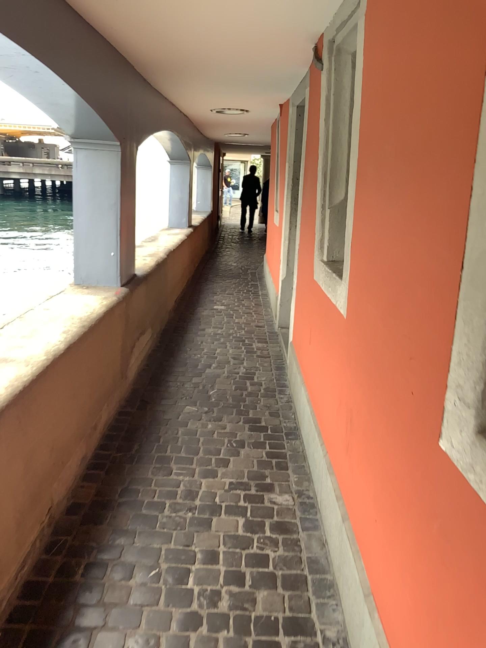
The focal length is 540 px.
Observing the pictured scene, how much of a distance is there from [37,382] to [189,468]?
0.93m

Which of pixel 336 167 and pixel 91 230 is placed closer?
pixel 336 167

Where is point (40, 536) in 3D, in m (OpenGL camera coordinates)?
(-0.76, -0.83, -2.03)

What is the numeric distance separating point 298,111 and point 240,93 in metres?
0.49

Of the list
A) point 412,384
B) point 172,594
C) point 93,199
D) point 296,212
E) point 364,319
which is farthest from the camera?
point 296,212

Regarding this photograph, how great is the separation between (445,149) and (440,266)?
0.22 meters

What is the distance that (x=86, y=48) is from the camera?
239cm

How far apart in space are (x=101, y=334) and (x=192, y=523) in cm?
111

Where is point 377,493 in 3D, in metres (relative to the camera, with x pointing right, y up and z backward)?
(0.37, -0.48, -1.47)

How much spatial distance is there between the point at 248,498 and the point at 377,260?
4.29 ft

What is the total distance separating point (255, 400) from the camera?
3.39 m

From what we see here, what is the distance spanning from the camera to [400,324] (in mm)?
1308

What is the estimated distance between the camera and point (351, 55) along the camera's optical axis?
2131mm

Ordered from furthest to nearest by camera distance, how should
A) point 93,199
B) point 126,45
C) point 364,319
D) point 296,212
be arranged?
point 296,212 → point 93,199 → point 126,45 → point 364,319

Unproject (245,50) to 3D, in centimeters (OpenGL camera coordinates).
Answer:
(2, 140, -285)

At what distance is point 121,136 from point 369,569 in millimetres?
2789

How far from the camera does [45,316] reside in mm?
2605

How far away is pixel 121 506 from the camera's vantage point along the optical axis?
2260 mm

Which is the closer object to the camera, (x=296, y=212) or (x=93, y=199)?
(x=93, y=199)

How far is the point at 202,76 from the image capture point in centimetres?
360

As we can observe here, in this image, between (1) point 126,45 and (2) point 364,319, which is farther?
(1) point 126,45

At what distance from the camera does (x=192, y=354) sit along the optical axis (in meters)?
4.17

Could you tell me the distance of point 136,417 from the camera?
3.07 metres
